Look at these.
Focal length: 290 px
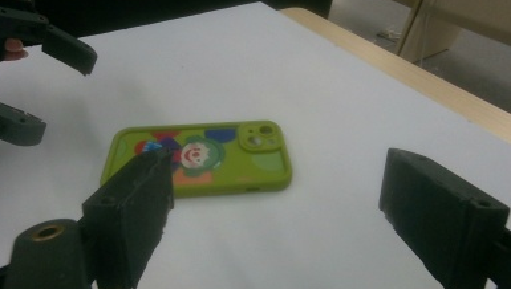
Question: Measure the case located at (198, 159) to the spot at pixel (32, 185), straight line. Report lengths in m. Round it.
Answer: 0.13 metres

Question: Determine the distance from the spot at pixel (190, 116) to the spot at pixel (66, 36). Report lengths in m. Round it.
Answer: 0.12 metres

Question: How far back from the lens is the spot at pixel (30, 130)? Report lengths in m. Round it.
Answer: 0.17 metres

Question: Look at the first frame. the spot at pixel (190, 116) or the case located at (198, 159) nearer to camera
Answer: the case located at (198, 159)

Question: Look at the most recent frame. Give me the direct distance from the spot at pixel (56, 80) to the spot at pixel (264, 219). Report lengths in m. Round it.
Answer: 0.29 metres

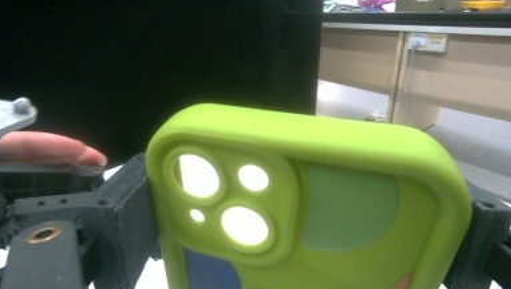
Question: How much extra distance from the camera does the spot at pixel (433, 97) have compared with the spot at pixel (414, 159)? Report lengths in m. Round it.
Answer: 1.44 metres

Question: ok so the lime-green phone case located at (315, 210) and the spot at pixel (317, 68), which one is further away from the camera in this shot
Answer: the spot at pixel (317, 68)

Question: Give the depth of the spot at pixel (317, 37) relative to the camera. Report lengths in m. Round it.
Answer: 1.30 metres

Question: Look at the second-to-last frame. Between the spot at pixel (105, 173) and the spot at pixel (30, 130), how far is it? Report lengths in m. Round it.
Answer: 0.06 metres

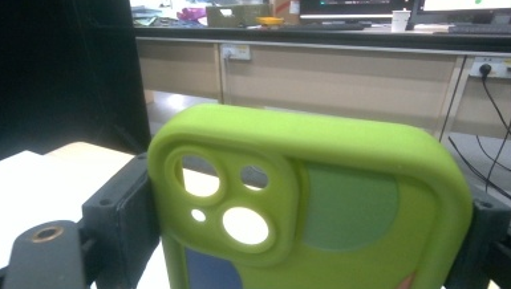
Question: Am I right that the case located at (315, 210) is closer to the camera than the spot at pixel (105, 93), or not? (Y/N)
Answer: Y

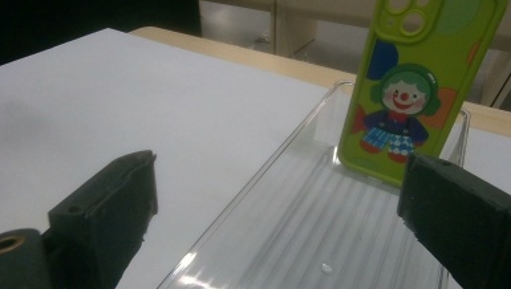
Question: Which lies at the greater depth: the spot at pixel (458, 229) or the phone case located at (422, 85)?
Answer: the phone case located at (422, 85)

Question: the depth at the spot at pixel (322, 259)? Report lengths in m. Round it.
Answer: 0.20 metres

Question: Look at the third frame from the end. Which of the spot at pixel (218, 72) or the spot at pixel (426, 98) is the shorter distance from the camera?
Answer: the spot at pixel (218, 72)

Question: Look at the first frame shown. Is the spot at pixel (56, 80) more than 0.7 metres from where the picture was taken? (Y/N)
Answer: N

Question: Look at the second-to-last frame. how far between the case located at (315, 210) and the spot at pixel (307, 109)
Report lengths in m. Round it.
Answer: 1.62 metres

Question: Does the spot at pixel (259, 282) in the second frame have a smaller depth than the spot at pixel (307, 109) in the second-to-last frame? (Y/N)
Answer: Y

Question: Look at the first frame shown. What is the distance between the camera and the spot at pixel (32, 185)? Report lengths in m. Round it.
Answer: 0.23 metres

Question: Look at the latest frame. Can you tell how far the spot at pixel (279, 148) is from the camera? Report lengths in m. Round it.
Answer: 0.29 metres

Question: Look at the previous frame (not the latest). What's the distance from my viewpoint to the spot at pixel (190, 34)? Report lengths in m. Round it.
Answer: 1.21 metres

